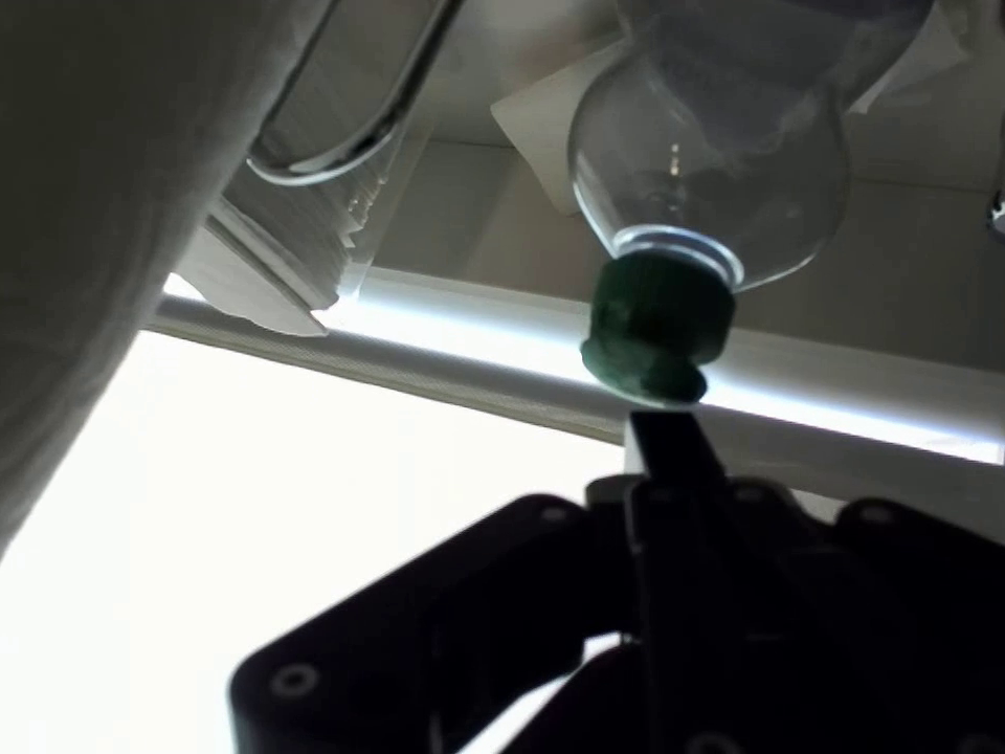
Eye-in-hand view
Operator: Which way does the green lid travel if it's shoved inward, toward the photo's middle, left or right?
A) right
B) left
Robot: B
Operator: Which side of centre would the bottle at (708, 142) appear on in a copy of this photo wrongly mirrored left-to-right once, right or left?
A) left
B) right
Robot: A
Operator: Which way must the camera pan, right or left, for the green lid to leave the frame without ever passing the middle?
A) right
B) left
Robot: B
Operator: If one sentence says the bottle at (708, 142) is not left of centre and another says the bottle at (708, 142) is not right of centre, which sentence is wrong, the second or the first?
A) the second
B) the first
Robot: A
